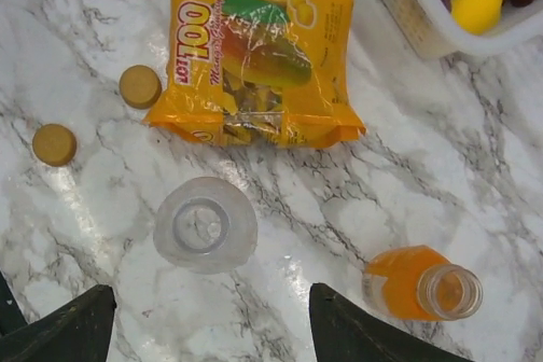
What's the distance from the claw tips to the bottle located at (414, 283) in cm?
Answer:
21.9 centimeters
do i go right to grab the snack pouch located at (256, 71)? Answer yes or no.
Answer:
yes
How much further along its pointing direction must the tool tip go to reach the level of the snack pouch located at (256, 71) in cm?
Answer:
24.8 centimeters
